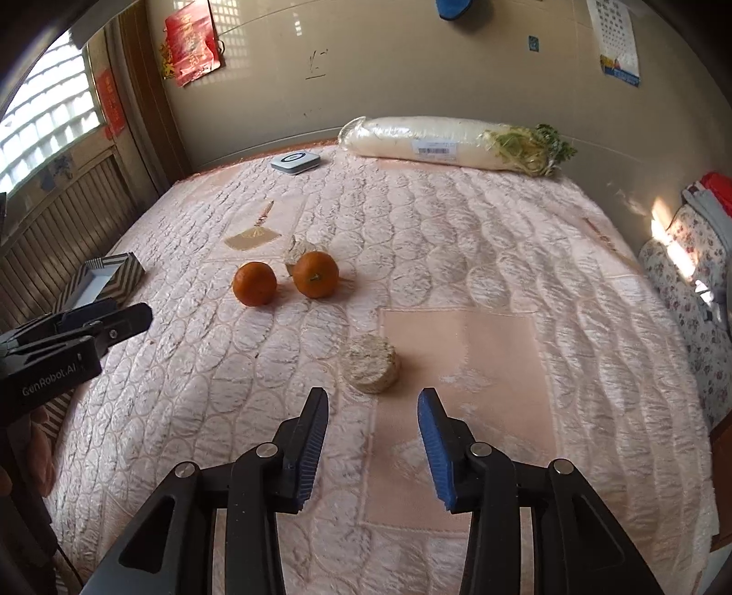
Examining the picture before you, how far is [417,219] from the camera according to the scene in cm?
25.4

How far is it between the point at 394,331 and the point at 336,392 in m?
0.05

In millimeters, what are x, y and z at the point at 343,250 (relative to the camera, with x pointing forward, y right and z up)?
(237, -21, 65)

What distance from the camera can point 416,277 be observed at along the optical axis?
0.20 meters

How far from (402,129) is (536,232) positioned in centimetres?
22.7

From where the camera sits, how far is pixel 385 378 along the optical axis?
0.14m

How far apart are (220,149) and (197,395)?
82.0 centimetres

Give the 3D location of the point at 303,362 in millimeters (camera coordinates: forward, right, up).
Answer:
(170, -40, -23)

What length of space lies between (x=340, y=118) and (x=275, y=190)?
1.388ft

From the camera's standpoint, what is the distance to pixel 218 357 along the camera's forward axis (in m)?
0.18

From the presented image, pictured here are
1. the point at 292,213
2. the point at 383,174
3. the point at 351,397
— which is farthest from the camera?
the point at 383,174

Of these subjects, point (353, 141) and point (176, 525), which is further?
point (353, 141)

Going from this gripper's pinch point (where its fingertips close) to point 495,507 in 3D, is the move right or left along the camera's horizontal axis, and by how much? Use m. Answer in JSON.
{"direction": "right", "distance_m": 0.030}

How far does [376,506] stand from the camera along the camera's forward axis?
4.47 inches

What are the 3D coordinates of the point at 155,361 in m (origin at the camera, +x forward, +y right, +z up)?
(0.187, -0.178, -0.030)

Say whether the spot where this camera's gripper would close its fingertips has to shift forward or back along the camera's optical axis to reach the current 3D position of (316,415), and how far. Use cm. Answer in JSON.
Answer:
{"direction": "back", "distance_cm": 3.1}

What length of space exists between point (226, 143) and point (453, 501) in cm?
92.7

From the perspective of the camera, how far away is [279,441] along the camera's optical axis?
8.3 centimetres

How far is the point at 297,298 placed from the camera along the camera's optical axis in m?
0.21

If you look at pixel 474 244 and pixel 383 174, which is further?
pixel 383 174

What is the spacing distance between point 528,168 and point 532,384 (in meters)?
0.30

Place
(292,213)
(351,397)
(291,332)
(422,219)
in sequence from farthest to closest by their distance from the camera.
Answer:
1. (292,213)
2. (422,219)
3. (291,332)
4. (351,397)

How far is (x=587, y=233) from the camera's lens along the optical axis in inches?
8.11

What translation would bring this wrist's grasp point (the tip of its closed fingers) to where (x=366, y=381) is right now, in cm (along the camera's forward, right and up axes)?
(1.1, -0.2, 0.8)

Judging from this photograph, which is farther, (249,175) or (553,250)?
(249,175)

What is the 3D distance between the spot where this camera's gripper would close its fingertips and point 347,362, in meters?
0.03

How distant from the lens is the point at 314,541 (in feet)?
0.34
